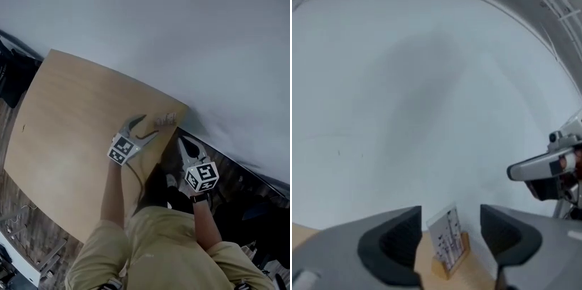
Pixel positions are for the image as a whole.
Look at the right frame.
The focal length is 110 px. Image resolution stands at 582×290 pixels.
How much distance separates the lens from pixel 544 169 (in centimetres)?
9.3

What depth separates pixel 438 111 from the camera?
371mm

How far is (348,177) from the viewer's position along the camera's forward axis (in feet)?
0.937

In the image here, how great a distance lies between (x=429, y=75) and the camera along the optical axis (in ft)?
1.255

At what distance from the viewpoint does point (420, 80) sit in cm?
37.1

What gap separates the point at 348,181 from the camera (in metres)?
0.284

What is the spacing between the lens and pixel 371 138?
12.27 inches

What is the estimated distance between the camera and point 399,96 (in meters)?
0.346
